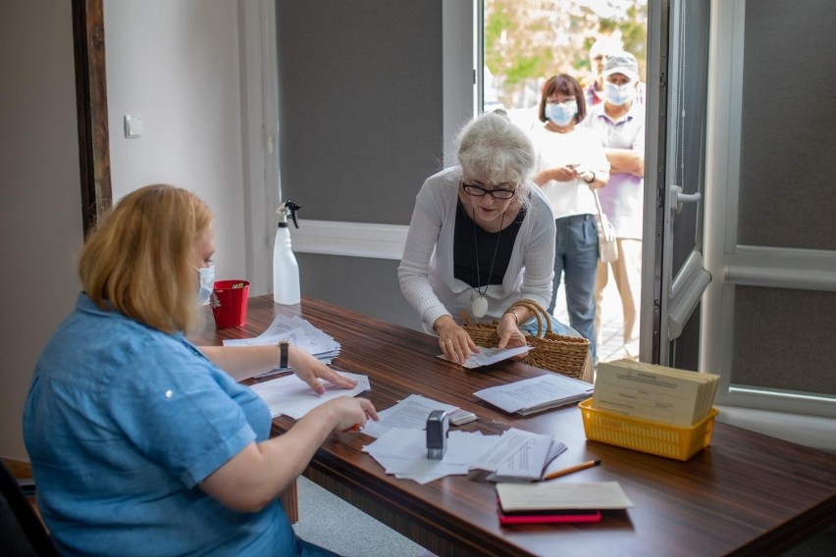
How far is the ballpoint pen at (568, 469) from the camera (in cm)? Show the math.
Edge pixels: (542, 478), (601, 461)
Real span across the line of sight ≈ 10.6 cm
Span in the image = √((601 - 542)² + (478 - 461)²) = 61 px
Focal length ≈ 920 px
Distance = focal length · real span / span in the image = 920 · 10.6 / 61 = 159.9 cm
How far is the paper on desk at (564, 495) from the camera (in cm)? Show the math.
Edge pixels: (497, 497), (626, 495)
Real span across the line of sight ≈ 20.4 cm
Span in the image = √((626 - 497)² + (497 - 495)²) = 129 px
Distance = focal length · real span / span in the image = 920 · 20.4 / 129 = 145.5 cm
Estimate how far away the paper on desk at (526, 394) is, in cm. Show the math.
Edge pixels: (473, 394), (592, 385)
Real span across the line of sight ≈ 25.4 cm
Span in the image = √((592 - 473)² + (394 - 385)²) = 119 px
Distance = focal length · real span / span in the image = 920 · 25.4 / 119 = 196.4 cm
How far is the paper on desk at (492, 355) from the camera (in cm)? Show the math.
Edge pixels: (461, 364), (532, 349)
Real span across the line of sight ≈ 17.6 cm
Span in the image = √((532 - 461)² + (364 - 349)²) = 73 px
Distance = focal length · real span / span in the image = 920 · 17.6 / 73 = 221.8 cm
